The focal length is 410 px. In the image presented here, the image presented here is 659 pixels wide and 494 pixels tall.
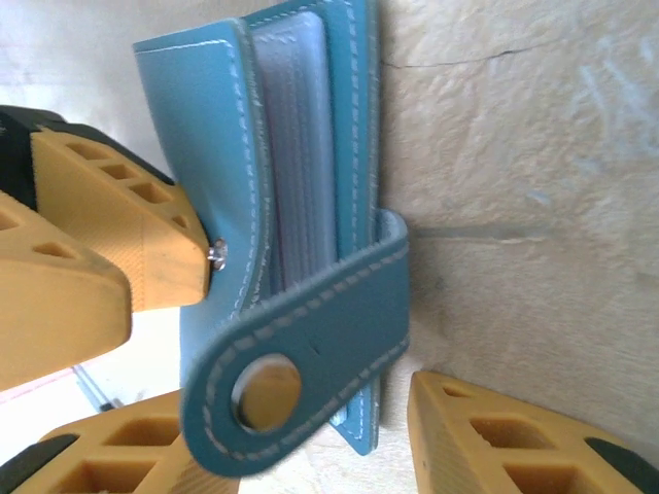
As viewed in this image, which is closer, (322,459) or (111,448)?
(111,448)

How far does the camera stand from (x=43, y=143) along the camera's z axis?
111 mm

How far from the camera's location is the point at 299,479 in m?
0.151

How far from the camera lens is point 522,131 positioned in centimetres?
6.0

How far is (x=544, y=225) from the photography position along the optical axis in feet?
0.203

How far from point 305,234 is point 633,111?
0.204ft

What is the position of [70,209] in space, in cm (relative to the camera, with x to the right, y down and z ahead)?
(-7.2, -1.0, 11.3)

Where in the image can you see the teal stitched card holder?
[191, 124]

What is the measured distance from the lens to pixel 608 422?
0.064 meters

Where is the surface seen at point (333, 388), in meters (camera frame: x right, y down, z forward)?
(0.001, 0.023, 0.064)

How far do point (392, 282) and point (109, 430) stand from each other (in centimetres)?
5.3

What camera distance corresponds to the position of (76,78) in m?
0.202

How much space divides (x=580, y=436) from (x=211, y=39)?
0.309 feet

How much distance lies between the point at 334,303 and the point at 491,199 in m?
0.031

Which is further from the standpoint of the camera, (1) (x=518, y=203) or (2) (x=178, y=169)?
(2) (x=178, y=169)

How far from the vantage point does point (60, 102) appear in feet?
0.776

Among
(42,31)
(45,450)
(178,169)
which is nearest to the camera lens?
(45,450)

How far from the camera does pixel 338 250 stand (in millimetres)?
88
